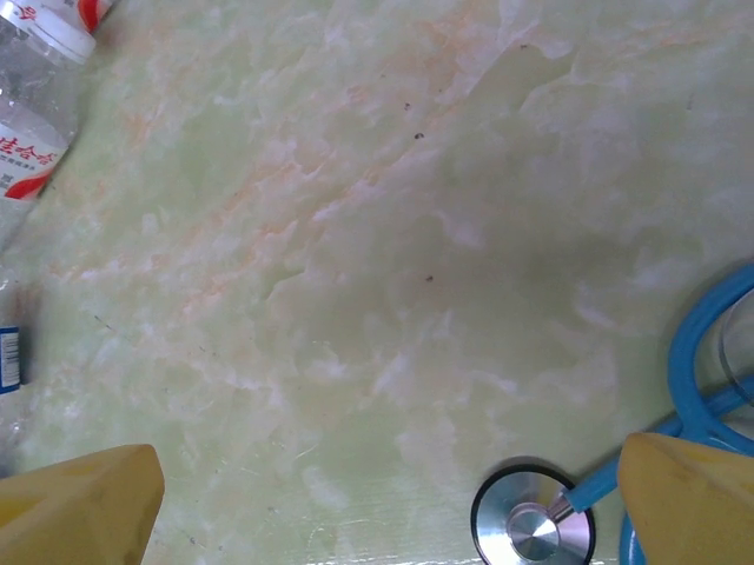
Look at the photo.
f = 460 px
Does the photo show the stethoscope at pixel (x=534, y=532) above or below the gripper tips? below
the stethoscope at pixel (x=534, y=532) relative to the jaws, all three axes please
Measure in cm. right: 5.6 / down: 8.5 / forward: 4.7
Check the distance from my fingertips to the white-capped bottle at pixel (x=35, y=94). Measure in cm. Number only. 35.8
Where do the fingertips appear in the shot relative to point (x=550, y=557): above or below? above
